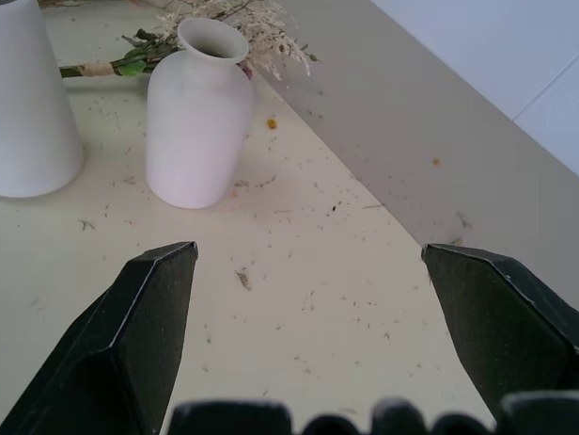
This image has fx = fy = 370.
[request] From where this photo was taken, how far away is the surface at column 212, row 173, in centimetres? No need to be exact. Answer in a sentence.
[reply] The surface at column 212, row 173 sits 30 cm from the camera.
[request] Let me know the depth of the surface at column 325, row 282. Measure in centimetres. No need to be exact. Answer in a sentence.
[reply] In camera coordinates, the surface at column 325, row 282 has a depth of 34 cm.
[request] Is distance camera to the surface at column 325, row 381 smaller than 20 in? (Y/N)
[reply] Y
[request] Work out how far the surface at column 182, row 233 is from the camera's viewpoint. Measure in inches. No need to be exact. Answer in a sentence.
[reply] Looking through the camera, the surface at column 182, row 233 is about 12 in away.
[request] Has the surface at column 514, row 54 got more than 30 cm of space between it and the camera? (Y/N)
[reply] Y
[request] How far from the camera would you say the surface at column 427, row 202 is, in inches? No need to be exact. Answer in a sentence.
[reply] The estimated depth of the surface at column 427, row 202 from the camera is 18 in.
